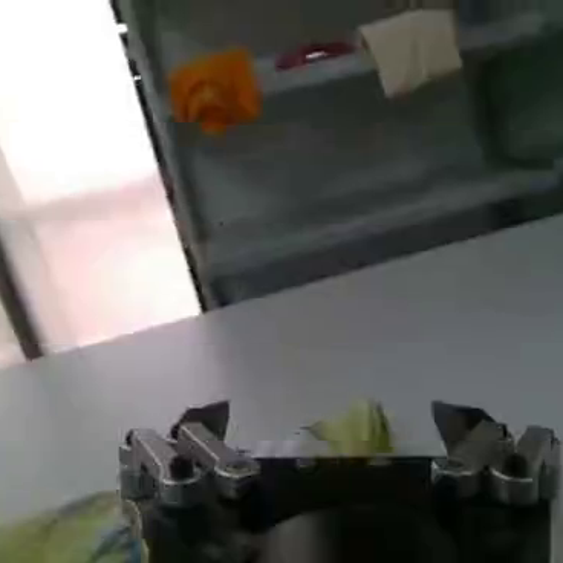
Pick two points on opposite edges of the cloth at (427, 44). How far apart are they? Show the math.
Real size ≈ 19.5 cm
Edges: (376, 62), (457, 35)
Size in the image = √((457 - 376)² + (62 - 35)²) = 85 px
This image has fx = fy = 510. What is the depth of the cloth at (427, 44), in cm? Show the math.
Depth = focal length × real size / size in the image = 510 × 19.5 / 85 = 117.0 cm
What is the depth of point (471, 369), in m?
0.369
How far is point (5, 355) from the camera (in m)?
1.745
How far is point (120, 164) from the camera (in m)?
1.594
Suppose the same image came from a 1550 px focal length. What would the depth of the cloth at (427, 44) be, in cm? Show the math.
Depth = focal length × real size / size in the image = 1550 × 19.5 / 85 = 355.6 cm
